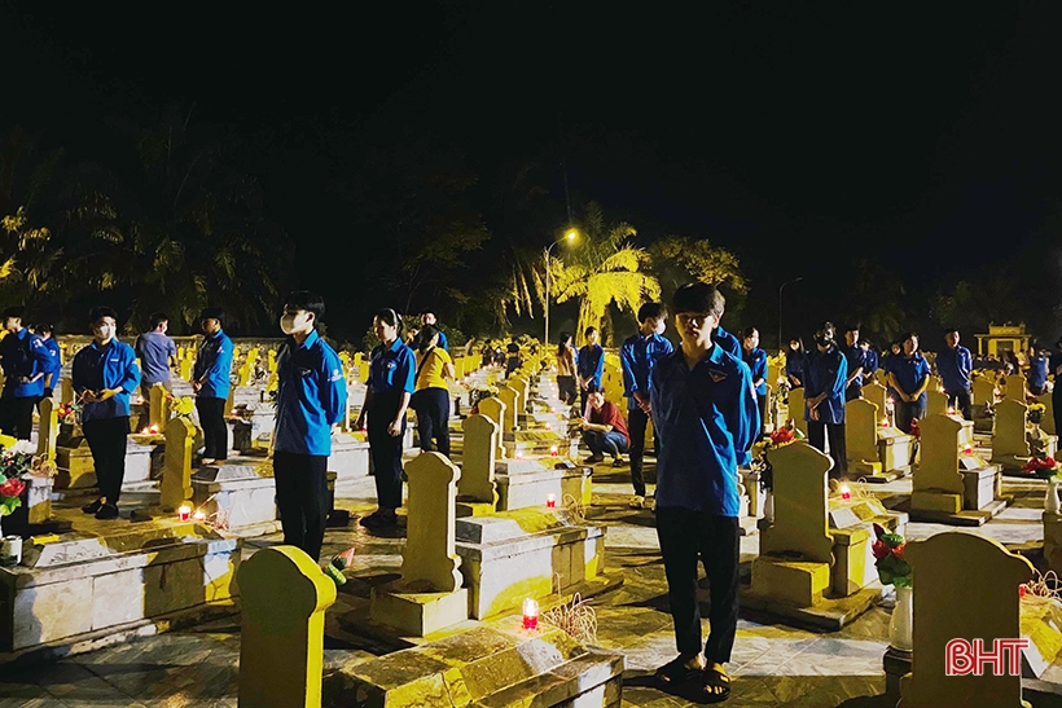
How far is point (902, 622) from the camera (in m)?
3.945
